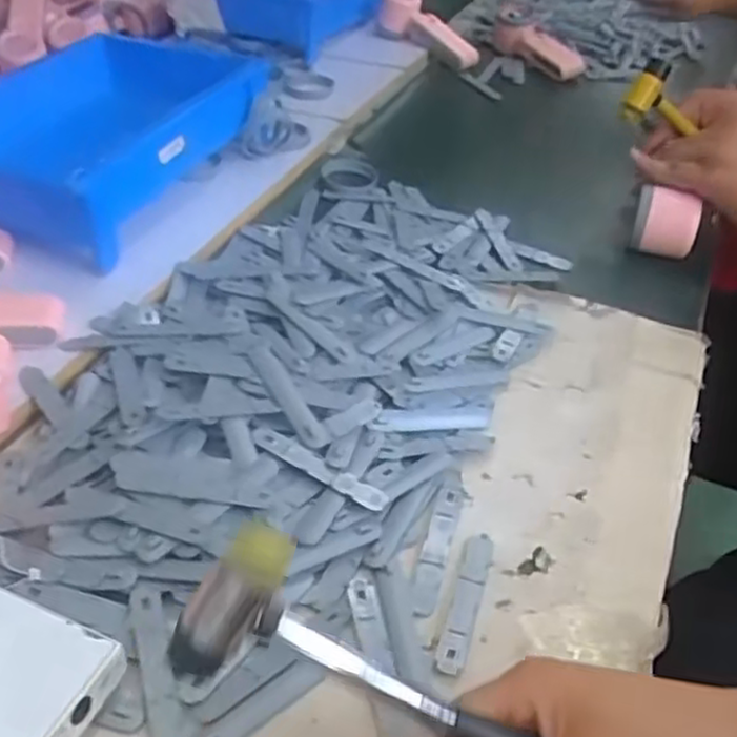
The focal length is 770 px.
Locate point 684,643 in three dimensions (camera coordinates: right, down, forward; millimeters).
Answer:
(260, 227, 632)

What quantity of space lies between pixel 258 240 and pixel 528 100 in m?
0.501

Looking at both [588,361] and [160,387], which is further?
[588,361]

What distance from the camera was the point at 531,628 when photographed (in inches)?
16.36

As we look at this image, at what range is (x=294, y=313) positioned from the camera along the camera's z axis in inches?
22.73

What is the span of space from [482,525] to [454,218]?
36.4 cm

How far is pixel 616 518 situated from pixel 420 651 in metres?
0.160

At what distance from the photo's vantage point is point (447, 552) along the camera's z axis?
451 mm

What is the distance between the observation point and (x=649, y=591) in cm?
43.6

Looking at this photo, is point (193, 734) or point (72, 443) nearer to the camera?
point (193, 734)

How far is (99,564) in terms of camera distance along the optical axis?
1.352 feet

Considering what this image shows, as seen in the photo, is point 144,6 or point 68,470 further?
point 144,6

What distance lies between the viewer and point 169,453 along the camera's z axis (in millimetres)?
470

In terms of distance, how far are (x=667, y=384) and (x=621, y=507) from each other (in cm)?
13.6

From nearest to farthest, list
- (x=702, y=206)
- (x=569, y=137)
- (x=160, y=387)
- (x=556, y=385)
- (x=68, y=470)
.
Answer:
1. (x=68, y=470)
2. (x=160, y=387)
3. (x=556, y=385)
4. (x=702, y=206)
5. (x=569, y=137)

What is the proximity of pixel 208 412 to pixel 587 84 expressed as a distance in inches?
30.62

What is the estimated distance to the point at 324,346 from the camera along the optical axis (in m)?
0.561

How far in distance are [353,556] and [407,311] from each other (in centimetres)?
23.5

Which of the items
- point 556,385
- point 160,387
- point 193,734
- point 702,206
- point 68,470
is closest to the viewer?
point 193,734

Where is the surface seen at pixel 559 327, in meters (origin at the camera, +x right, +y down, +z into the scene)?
(0.152, -0.032, 0.622)

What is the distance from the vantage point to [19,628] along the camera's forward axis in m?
0.367

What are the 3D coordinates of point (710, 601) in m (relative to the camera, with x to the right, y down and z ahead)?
(0.285, 0.195, 0.642)

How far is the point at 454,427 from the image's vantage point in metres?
0.524
